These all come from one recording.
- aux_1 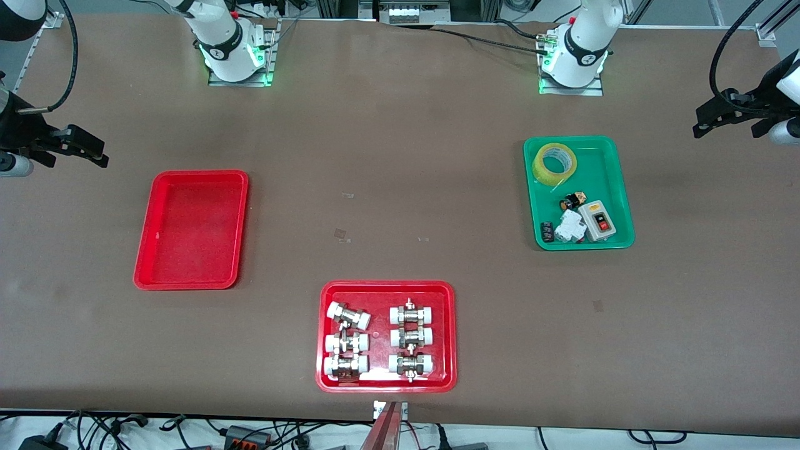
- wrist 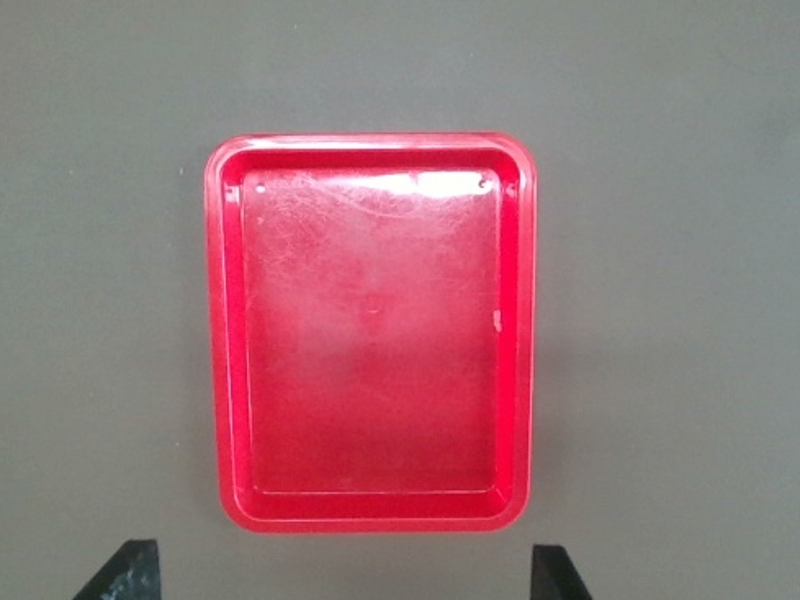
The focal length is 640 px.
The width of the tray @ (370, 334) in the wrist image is 26.8 cm.
